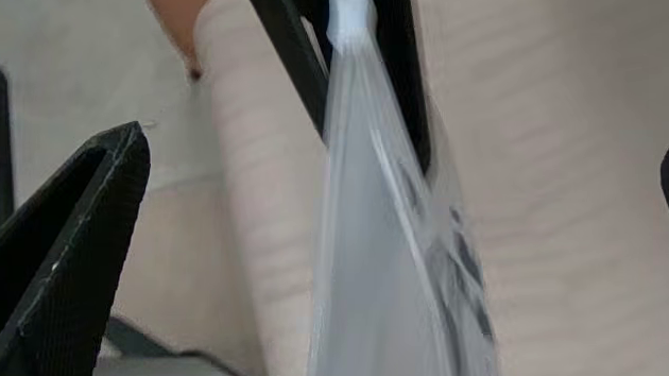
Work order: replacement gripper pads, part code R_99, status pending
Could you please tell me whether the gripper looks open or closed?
It appears open.

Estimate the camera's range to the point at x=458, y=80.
33.8cm.

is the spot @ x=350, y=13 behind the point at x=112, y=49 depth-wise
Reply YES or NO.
NO.

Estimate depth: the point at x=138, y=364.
83.5cm.

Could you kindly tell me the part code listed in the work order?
The part code listed is R_99.

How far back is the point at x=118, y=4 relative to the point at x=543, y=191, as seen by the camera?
116.2cm.

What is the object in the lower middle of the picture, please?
It looks like a clear plastic bag or wrapper, gathered at the top.

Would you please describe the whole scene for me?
This is a blurry close-up with dark, ridged gripper parts at the left and a clear, shiny plastic-like item hanging down the middle. Behind them are pale beige, softly rippled surfaces, with a small brown shape near the top left.

